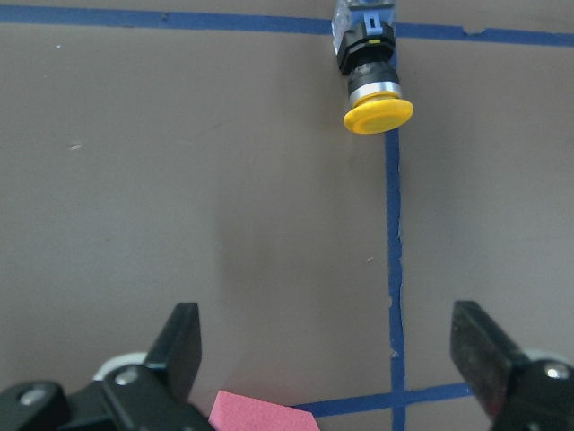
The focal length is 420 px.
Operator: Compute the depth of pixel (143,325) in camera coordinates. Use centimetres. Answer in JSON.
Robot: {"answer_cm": 23.9}
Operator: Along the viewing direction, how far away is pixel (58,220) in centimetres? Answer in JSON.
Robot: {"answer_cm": 23.1}
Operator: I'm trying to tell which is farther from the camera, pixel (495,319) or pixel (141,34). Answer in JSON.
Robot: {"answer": "pixel (495,319)"}
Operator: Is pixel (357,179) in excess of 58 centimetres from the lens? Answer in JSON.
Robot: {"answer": false}
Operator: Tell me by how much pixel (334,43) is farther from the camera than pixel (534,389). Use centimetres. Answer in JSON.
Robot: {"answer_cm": 16.8}
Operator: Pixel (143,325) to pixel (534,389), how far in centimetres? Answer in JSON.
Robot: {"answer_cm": 20.3}
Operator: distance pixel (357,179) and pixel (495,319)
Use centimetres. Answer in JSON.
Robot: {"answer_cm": 13.5}
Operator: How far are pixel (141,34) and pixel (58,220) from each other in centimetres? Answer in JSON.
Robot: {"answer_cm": 11.5}
